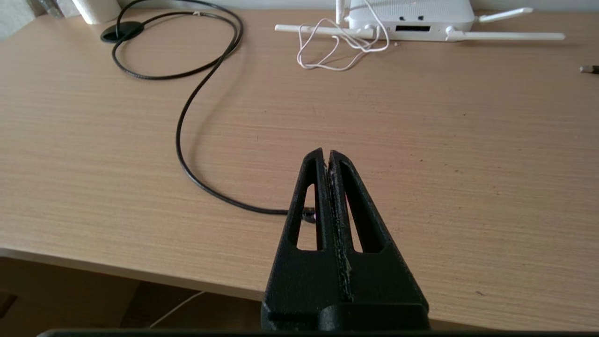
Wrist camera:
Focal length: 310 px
Prompt: dist the surface at x=189, y=131 to the surface at x=98, y=246? No need to be exact. Don't use digits.
Response: eighteen centimetres

Prompt: Tell me if the surface at x=405, y=79 is farther away than the surface at x=119, y=48. (Y/N)
Response: N

Prompt: Estimate the distance from the camera to the surface at x=42, y=95. No need to be exact. Don't use digits.
Response: forty-nine centimetres

